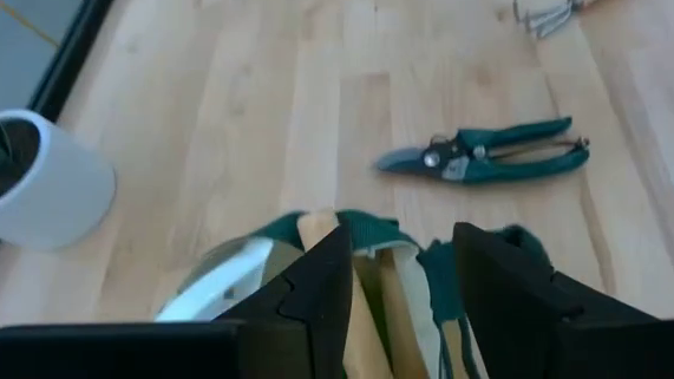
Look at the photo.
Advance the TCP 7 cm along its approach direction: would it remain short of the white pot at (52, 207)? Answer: Yes.
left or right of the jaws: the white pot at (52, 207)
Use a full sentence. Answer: In the photo, the white pot at (52, 207) is found to the left of the gripper.
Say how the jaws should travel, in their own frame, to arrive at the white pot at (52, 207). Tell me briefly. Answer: Move 24.8 cm left, 6.9 cm down and 16.4 cm forward.
